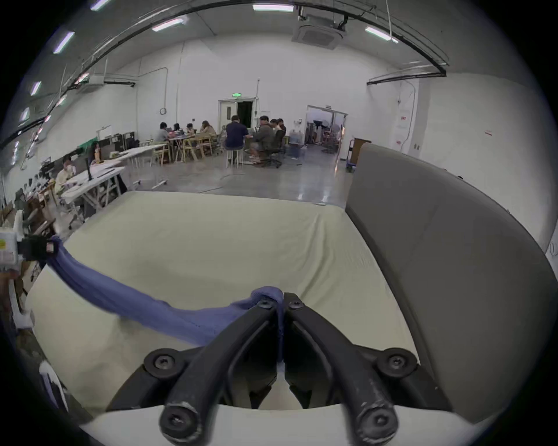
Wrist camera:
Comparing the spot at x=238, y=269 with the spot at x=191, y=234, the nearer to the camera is the spot at x=238, y=269.
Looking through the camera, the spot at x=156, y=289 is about 0.47 meters away.
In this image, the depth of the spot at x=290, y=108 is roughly 5.47 meters.
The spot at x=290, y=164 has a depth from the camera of 4.55 meters.
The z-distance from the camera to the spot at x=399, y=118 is 5.11 meters.
